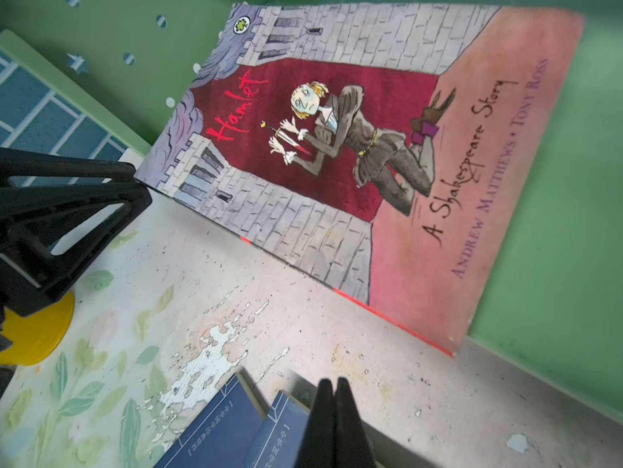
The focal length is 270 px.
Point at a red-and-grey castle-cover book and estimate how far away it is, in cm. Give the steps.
Pixel: (351, 136)
Edges: (294, 266), (436, 3)
Span in the image = sqrt((436 - 294)**2 + (266 - 3)**2) = 299 px
Actual span ~ 12.9 cm
Distance = focal length * actual span / span in the image = 270 * 12.9 / 299 = 11.6 cm
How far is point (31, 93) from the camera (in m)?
0.37
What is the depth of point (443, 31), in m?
0.12
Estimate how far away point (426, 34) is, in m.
0.13
